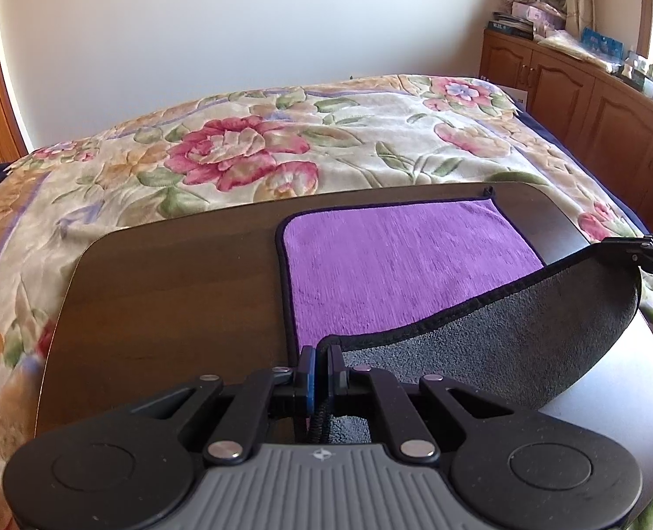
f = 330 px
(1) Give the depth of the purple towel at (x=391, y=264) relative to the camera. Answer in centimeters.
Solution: 30.3
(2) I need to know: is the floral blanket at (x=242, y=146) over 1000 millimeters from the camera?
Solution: No
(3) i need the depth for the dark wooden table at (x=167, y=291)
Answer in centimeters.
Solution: 28.6
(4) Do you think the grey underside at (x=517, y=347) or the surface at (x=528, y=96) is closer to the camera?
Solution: grey underside at (x=517, y=347)
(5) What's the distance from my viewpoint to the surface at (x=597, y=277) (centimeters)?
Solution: 19.8
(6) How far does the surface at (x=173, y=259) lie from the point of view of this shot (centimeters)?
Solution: 31.5
